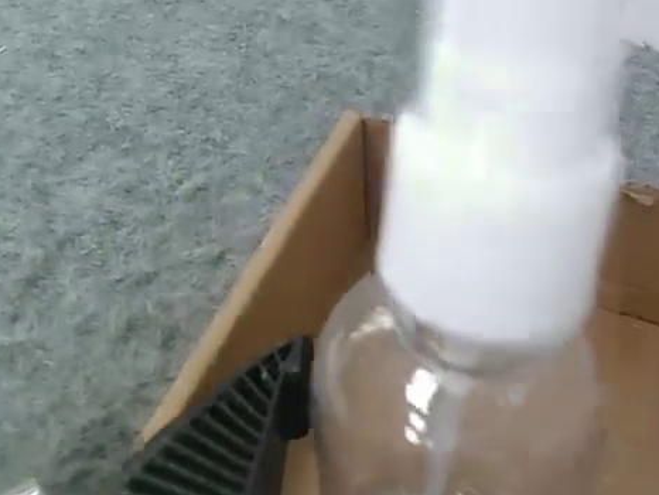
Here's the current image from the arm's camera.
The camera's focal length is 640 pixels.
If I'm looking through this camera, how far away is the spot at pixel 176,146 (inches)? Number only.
9.5
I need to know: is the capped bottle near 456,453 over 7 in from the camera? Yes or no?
no
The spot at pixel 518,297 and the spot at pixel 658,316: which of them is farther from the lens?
spot at pixel 658,316
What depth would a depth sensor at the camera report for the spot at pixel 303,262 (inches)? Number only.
6.4
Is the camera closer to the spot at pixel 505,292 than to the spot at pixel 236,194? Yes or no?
yes
